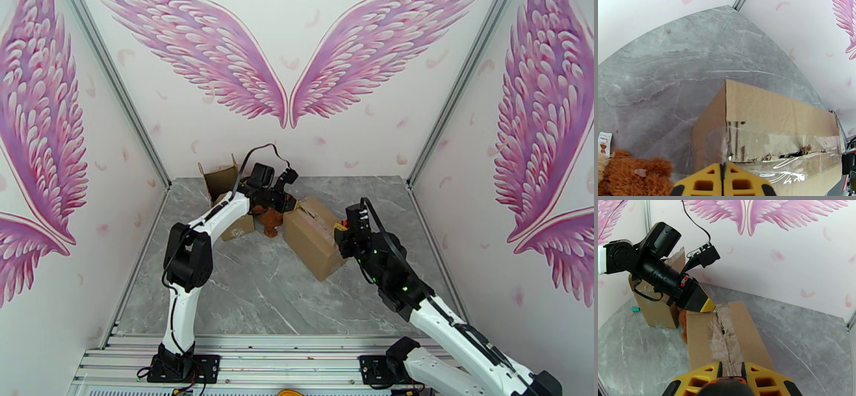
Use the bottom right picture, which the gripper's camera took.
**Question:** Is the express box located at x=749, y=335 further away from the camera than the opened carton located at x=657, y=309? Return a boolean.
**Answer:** false

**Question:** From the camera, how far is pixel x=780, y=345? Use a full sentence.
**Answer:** Pixel x=780, y=345 is at a depth of 39.9 cm.

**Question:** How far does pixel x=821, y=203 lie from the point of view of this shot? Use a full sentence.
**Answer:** The scene depth at pixel x=821, y=203 is 29.2 cm.

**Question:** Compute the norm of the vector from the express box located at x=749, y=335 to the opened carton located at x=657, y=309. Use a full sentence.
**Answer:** The Euclidean distance from the express box located at x=749, y=335 to the opened carton located at x=657, y=309 measures 31.6 cm.

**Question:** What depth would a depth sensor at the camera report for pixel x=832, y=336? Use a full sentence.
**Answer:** Along the camera's viewing axis, pixel x=832, y=336 is 40.4 cm out.

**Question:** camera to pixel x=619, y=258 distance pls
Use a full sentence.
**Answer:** From the look of it, pixel x=619, y=258 is 16.6 cm from the camera.

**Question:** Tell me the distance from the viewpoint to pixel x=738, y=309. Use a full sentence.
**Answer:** Pixel x=738, y=309 sits 30.2 cm from the camera.

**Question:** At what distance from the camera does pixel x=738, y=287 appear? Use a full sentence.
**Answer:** Pixel x=738, y=287 has a depth from the camera of 63.5 cm.

